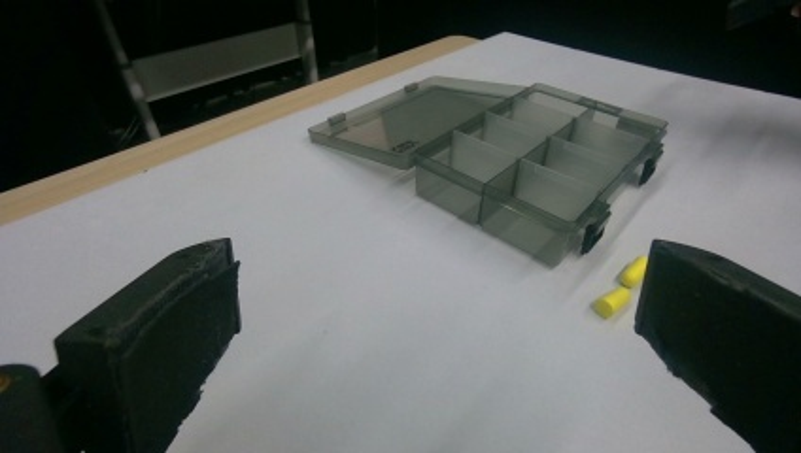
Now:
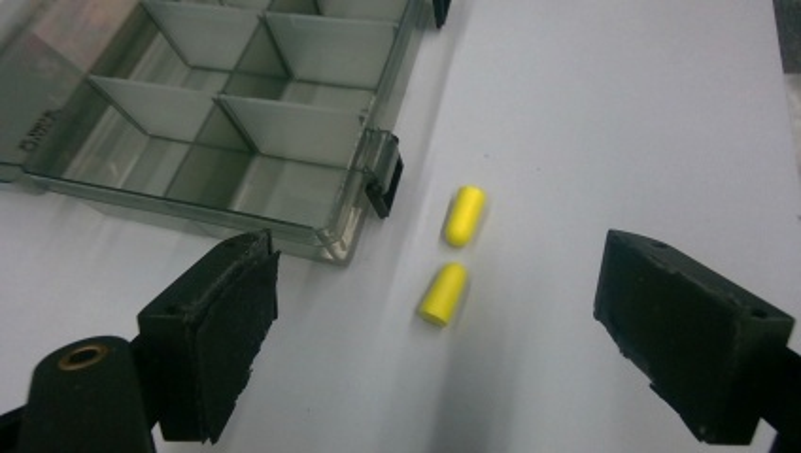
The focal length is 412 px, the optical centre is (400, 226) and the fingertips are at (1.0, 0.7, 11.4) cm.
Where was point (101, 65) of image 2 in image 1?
[457, 128]
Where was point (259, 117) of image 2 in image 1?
[535, 177]
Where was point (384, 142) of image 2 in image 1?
[604, 210]
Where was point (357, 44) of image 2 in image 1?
[596, 168]
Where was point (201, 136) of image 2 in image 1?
[497, 177]
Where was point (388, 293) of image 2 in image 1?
[574, 291]
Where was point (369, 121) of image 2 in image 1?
[601, 196]
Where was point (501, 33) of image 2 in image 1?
[682, 202]
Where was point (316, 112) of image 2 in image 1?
[572, 182]
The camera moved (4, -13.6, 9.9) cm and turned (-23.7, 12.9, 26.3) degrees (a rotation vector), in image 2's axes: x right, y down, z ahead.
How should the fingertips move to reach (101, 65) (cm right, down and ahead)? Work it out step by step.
In image 1: (457, 128)
Lens distortion: small
Without the rotation = (457, 128) rotated by (23.7, -12.9, -26.3) degrees = (262, -78)
Parallax in x = 262 − 101 = 161 px
Pixels from centre = 262 − 400 = -138 px
Depth = (focal length × move right − pixels from centre × move ahead) ÷ parallax = (412 × 4 − (-138) × 9.9) ÷ 161 = (1648 − (-1366.2)) ÷ 161 = 3014.2 ÷ 161 = 18.7 cm
Right of the camera ≈ -13.8 cm
Down from the camera ≈ -7.5 cm
From the fingertips = (right, down, depth) − fingertips = (-13.8, -7.5, 18.7) − (1.0, 0.7, 11.4) = (-14.8, -8.2, 7.3) cm
Is that point where the fingertips would close? no
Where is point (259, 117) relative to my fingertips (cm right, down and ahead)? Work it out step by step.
In image 1: (535, 177)
Lens distortion: small
Without the rotation = (535, 177) rotated by (23.7, -12.9, -26.3) degrees = (372, -48)
Parallax in y = -48 − 117 = -165 px
Pixels from centre = -48 − 226 = -274 px
Depth = (focal length × move down − pixels from centre × move ahead) ÷ parallax = (412 × (-13.6) − (-274) × 9.9) ÷ (-165) = (-5603.2 − (-2712.6)) ÷ (-165) = -2890.6 ÷ (-165) = 17.5 cm
Right of the camera = (x − centre x) × depth ÷ focal length = (259 − 400) × 17.5 ÷ 412 = -6.0 cm
Down from the camera = (y − centre y) × depth ÷ focal length = (117 − 226) × 17.5 ÷ 412 = -4.6 cm
From the fingertips = (right, down, depth) − fingertips = (-6.0, -4.6, 17.5) − (1.0, 0.7, 11.4) = (-7.0, -5.3, 6.1) cm
Is that point where the fingertips would close? no
